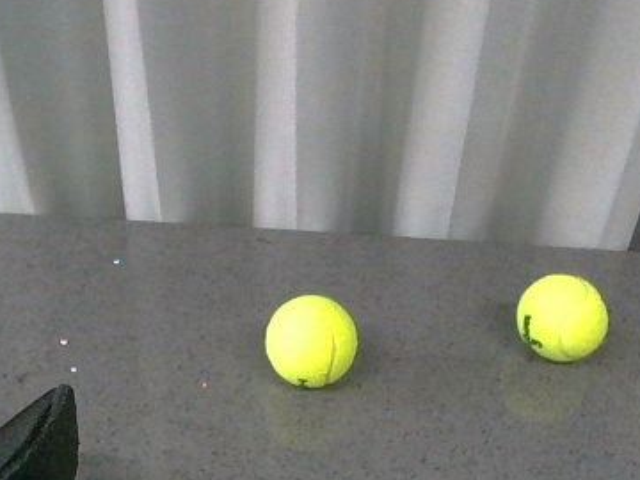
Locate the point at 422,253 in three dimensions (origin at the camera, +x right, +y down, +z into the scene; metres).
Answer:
(0.103, 0.014, 0.725)

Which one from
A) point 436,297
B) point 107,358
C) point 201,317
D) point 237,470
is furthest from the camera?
point 436,297

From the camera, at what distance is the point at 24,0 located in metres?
0.648

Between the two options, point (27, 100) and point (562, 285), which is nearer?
point (562, 285)

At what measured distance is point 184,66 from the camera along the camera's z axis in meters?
0.676

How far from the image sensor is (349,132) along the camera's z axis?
0.714 meters

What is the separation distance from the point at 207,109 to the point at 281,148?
8.4 centimetres

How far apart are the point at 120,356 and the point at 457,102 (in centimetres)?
38.5

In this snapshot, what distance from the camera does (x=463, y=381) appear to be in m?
0.550

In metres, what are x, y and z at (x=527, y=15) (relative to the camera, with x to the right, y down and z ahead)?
(0.188, -0.204, 0.657)

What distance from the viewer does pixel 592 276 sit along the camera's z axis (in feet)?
2.322

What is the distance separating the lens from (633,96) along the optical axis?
670 millimetres

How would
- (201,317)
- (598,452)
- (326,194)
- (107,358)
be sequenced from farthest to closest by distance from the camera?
(326,194)
(201,317)
(107,358)
(598,452)

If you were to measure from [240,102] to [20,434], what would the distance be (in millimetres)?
639

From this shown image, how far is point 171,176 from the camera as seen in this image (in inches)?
28.37

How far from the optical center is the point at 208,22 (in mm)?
666

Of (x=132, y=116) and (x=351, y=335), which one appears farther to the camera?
(x=132, y=116)

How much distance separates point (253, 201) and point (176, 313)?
7.46 inches

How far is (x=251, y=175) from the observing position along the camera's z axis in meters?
0.734

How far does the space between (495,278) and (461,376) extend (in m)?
0.165

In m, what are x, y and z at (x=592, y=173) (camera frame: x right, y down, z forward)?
(0.273, -0.066, 0.721)

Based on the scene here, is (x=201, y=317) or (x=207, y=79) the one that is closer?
(x=201, y=317)

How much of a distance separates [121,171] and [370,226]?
0.879ft
